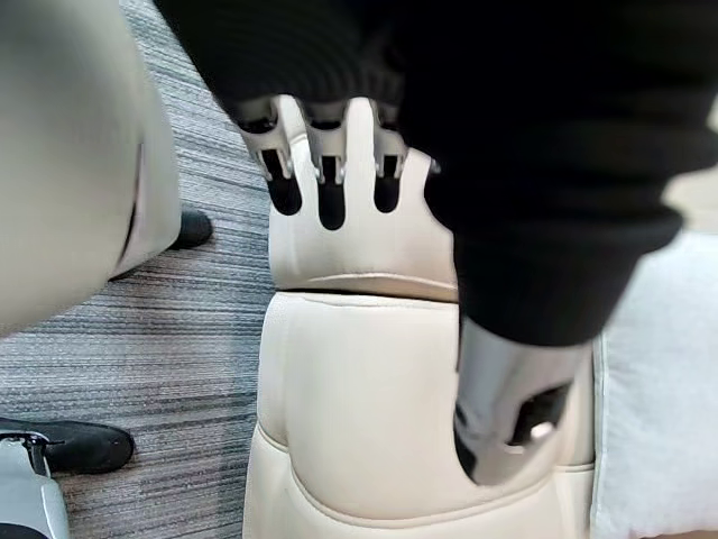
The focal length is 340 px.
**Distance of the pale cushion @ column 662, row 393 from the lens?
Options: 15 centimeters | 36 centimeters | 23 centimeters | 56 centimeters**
36 centimeters

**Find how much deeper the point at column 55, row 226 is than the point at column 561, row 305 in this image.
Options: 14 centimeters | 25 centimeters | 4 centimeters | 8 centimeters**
8 centimeters

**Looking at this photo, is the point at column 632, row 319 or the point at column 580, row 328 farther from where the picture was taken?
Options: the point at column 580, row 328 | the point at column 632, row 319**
the point at column 632, row 319

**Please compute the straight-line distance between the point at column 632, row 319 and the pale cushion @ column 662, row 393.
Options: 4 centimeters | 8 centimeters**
8 centimeters

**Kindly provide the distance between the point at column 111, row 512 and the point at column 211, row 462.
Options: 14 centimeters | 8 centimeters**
14 centimeters

